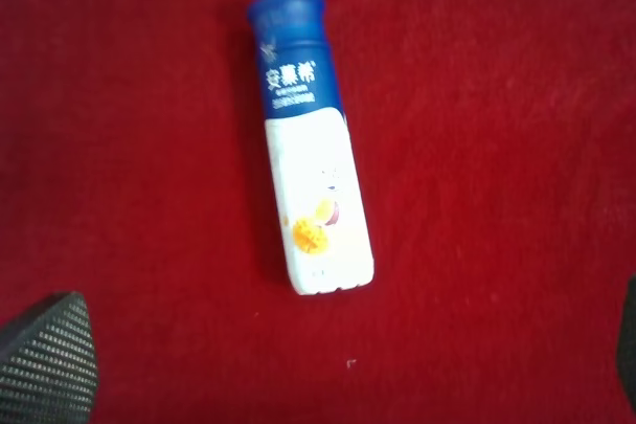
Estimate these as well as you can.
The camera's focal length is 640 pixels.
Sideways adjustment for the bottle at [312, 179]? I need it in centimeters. 1.5 cm to the left
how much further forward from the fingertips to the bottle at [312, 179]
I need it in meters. 0.227 m
